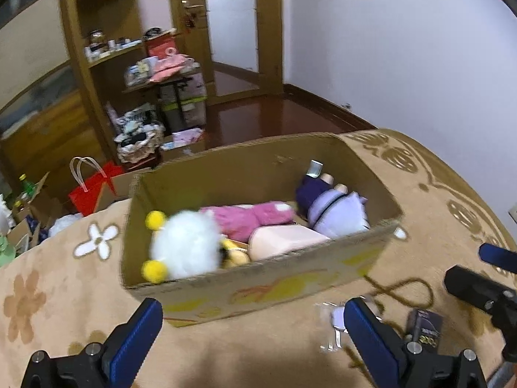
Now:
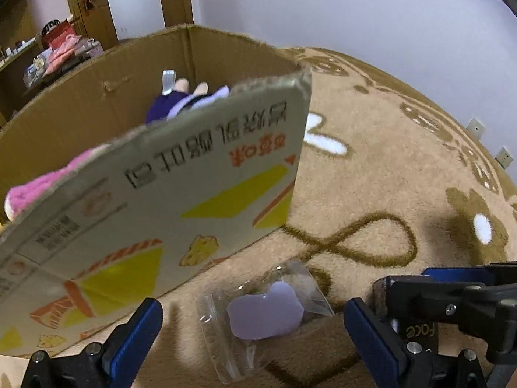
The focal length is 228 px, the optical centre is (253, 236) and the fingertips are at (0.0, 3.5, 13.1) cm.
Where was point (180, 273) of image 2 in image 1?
[314, 288]
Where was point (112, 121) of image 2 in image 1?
[273, 178]
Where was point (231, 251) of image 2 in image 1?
[338, 283]
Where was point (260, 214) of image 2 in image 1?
[361, 268]
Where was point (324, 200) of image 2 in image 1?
[387, 265]
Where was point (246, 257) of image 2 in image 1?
[343, 288]
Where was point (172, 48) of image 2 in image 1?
[323, 148]
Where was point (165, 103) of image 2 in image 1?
[314, 185]
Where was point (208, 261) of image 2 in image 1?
[328, 285]
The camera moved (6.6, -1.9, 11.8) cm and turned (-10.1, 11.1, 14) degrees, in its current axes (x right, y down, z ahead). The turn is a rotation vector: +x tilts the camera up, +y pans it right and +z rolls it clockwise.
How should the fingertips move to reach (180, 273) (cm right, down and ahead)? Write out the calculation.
In image 1: (314, 288)
Lens distortion: too large to triangulate
Estimated depth ≈ 12.2 cm
Right of the camera ≈ -4.1 cm
Down from the camera ≈ 2.1 cm
Offset = (right, down, depth) - fingertips = (-4.1, 2.1, 12.2) - (0.0, 3.5, 13.1) = (-4.1, -1.4, -0.9) cm
Is that point where the fingertips would close? maybe
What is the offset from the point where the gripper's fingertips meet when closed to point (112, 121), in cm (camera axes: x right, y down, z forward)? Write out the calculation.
In image 1: (273, 178)
Lens distortion: too large to triangulate
Estimated depth ≈ 14.4 cm
Right of the camera ≈ -11.8 cm
Down from the camera ≈ -9.6 cm
Offset = (right, down, depth) - fingertips = (-11.8, -9.6, 14.4) - (0.0, 3.5, 13.1) = (-11.8, -13.1, 1.3) cm
Is that point where the fingertips would close? no
